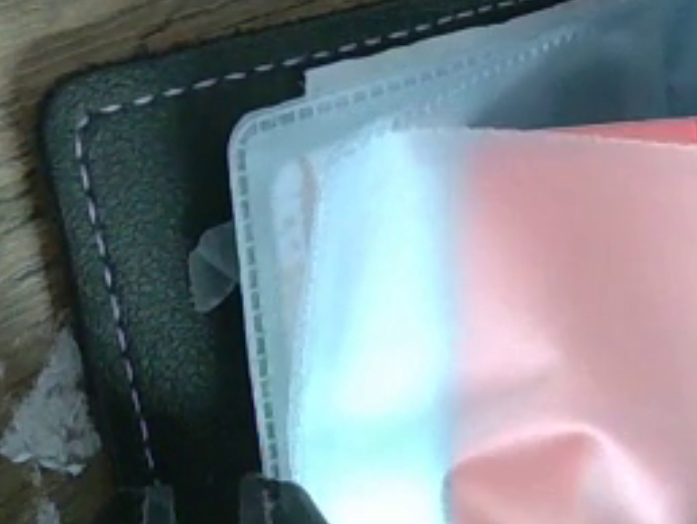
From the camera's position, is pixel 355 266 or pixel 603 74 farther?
pixel 603 74

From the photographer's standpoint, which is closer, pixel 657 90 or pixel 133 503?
pixel 133 503

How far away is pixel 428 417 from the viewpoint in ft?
0.353

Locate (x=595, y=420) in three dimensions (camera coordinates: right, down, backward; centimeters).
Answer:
(2.5, 1.6, -11.6)

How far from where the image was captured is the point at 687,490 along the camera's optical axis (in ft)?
0.400

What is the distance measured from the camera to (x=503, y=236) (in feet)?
0.349

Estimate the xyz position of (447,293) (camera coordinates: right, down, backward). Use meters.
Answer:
(0.009, 0.003, -0.105)

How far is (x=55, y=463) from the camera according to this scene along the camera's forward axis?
9.3cm

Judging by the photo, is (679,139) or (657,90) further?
(657,90)

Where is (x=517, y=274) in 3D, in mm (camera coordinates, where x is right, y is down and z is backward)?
(16, 1, -108)

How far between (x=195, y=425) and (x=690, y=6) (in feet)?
0.249

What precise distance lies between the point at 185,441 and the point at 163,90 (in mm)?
32

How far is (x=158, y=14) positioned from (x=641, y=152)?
48 mm

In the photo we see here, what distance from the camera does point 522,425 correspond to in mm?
114

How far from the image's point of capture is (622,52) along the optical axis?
120 mm

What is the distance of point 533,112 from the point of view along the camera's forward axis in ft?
0.364

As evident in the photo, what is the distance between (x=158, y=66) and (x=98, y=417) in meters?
0.032

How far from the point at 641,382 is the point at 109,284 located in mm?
57

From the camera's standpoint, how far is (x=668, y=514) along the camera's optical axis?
122 millimetres

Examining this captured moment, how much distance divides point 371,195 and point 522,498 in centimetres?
3.9

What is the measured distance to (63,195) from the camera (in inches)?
3.41
